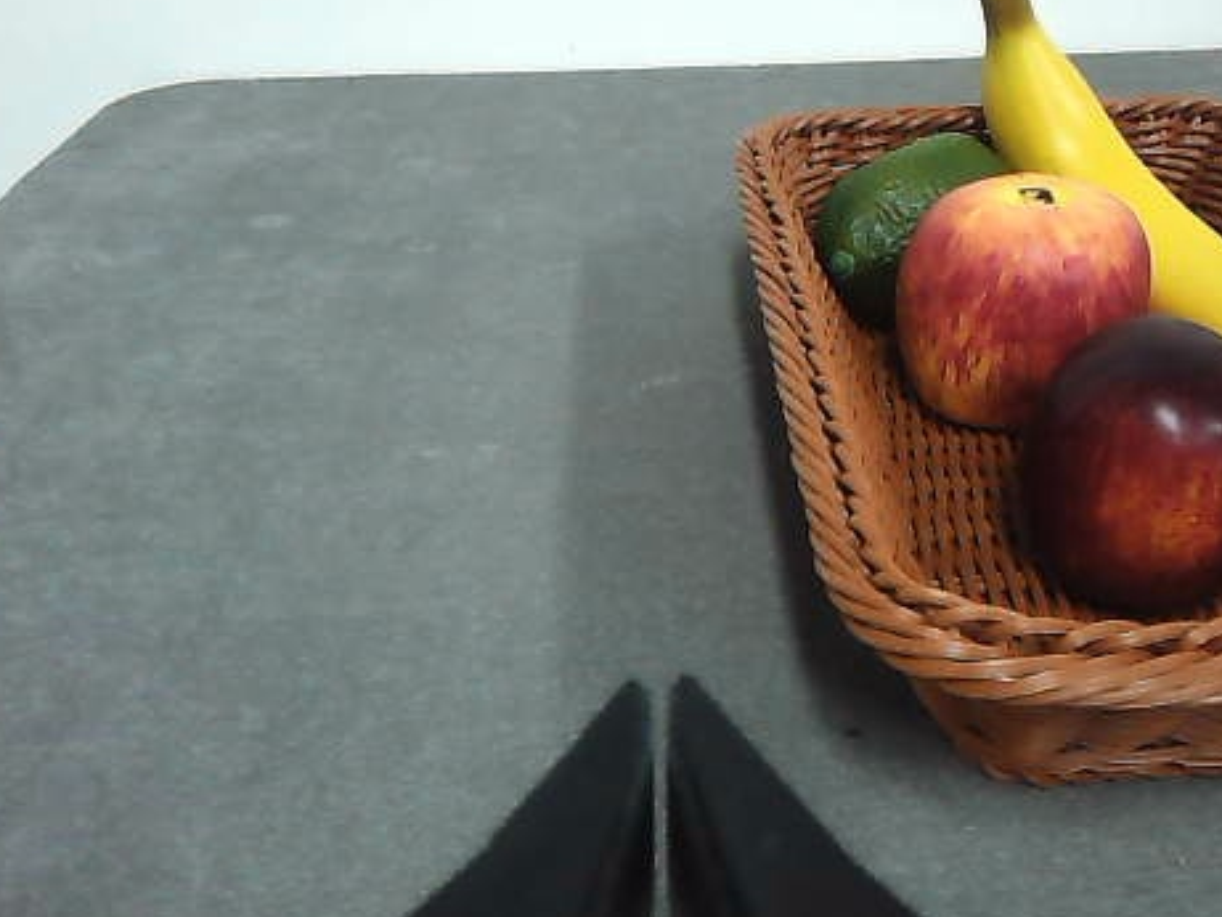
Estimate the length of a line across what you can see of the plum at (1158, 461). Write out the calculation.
True size ≈ 6.8 cm
Opposite edges: (1089, 601), (1220, 338)
Size in pixels = √((1220 - 1089)² + (601 - 338)²) = 294 px
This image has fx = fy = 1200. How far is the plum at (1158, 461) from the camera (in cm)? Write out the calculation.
Distance = focal length × true size / size in pixels = 1200 × 6.8 / 294 = 27.8 cm
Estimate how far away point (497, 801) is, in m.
0.26
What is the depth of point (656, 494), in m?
0.35
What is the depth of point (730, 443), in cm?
37.6
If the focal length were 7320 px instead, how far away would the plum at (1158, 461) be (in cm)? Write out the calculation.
Distance = focal length × true size / size in pixels = 7320 × 6.8 / 294 = 169.3 cm
